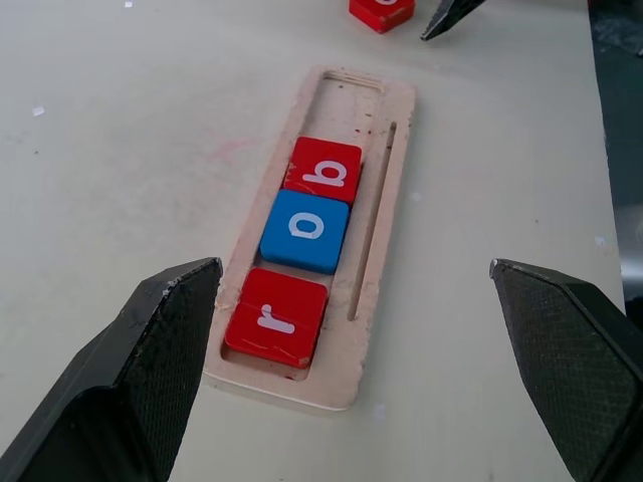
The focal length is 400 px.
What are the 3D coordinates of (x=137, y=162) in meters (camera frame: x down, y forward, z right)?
(-0.038, 0.187, -0.087)

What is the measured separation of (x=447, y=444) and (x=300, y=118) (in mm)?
157

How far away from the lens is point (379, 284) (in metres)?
0.161

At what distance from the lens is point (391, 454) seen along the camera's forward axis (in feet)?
0.445

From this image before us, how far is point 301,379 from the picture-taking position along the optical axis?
0.143 m

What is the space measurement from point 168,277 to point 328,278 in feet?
0.293

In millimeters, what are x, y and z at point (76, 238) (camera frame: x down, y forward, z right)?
(-2, 167, -104)

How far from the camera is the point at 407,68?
0.230 m

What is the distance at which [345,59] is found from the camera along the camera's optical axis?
0.230 m

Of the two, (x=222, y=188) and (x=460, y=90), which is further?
(x=460, y=90)

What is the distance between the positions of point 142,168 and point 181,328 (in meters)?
0.135

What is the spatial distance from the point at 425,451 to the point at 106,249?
0.482 feet

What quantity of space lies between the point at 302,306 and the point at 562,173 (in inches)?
6.03

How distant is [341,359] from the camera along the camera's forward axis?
144 millimetres

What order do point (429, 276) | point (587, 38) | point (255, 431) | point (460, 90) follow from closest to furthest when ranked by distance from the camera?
point (255, 431)
point (429, 276)
point (460, 90)
point (587, 38)

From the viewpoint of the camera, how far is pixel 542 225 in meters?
0.186

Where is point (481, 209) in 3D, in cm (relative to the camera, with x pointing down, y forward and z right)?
(-1.6, 18.8, 7.6)

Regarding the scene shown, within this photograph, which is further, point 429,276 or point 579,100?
point 579,100

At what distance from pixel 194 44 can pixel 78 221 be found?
0.405ft

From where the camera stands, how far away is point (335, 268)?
160mm

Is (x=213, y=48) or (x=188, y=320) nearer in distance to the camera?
(x=188, y=320)

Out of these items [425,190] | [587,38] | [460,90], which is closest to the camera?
[425,190]

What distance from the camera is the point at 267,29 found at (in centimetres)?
23.8
